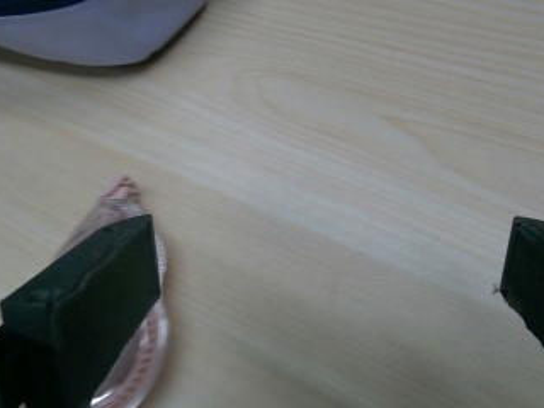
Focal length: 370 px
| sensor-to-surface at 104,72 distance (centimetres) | 21.3 |
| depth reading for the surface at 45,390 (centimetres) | 6.0 |
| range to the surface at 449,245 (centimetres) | 13.5 |
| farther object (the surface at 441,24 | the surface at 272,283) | surface at 441,24 |
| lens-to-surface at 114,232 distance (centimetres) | 7.8 |
